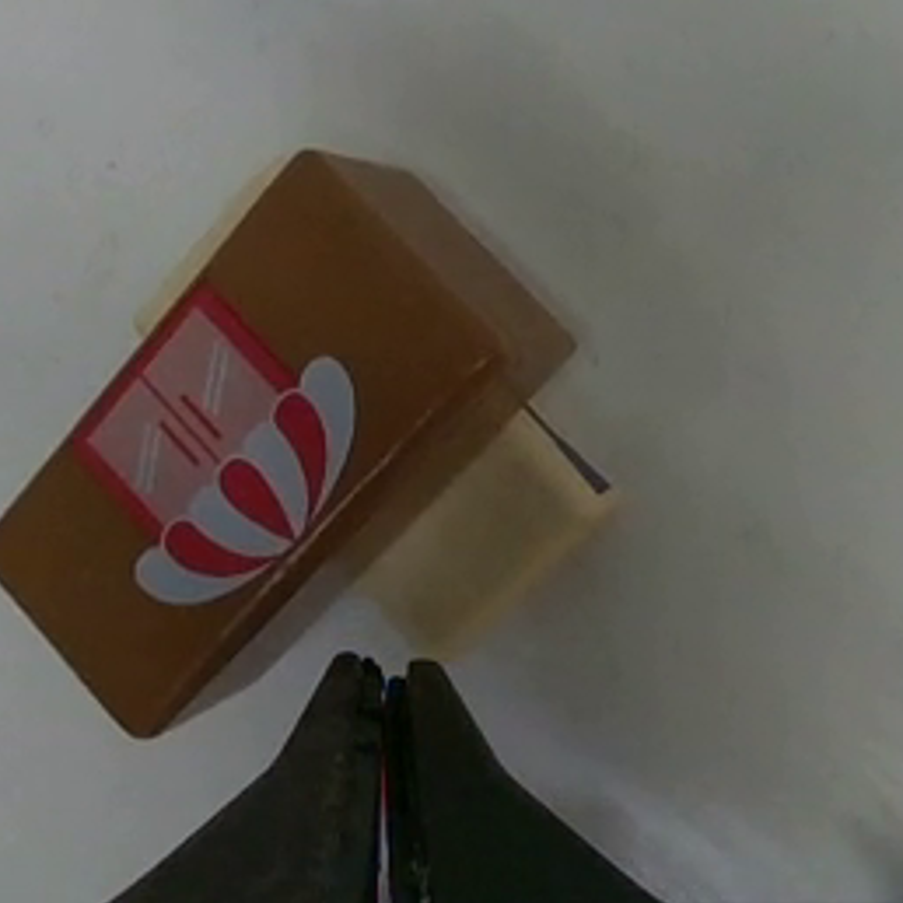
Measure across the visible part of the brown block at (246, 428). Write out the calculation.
True size ≈ 3.0 cm
Endpoints: (152, 334), (355, 537)
Apparent size = sqrt((355 - 152)^2 + (537 - 334)^2) = 287 px
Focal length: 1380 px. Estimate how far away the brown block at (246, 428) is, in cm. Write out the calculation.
Distance = focal length * true size / apparent size = 1380 * 3.0 / 287 = 14.4 cm
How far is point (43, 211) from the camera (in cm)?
19.8
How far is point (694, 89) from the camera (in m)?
0.165
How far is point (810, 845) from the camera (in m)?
0.170
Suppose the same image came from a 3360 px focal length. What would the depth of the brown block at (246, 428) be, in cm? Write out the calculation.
Distance = focal length * true size / apparent size = 3360 * 3.0 / 287 = 35.1 cm
